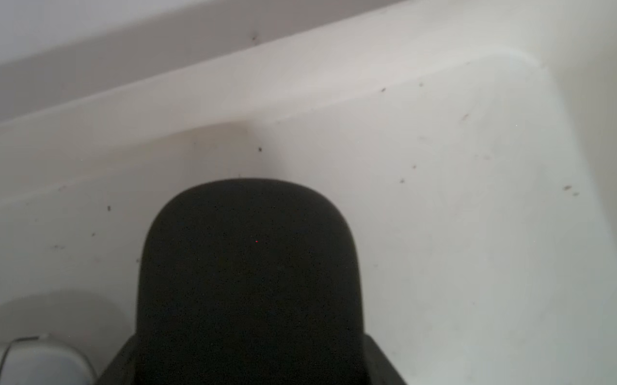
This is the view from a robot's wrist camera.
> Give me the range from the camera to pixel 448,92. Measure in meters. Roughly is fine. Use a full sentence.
Seen from the camera, pixel 448,92 lies at a depth of 0.13 m.
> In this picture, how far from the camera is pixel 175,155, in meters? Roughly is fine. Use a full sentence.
Judging by eye, pixel 175,155 is 0.11 m from the camera.
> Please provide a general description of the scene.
The image looks into a whitish container with raised sides, whose floor is dotted with small dark specks. A black, rounded object extends into view from the bottom edge and covers part of the floor. A pale, rounded object is partly visible in the lower left corner.
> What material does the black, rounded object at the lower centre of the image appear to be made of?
It appears to be made of matte plastic or rubber.
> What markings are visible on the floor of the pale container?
Small, scattered dark specks
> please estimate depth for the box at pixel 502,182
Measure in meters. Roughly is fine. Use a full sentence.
The box at pixel 502,182 lies at roughly 0.13 m from the camera.
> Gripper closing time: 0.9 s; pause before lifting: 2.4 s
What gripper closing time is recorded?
0.9 s
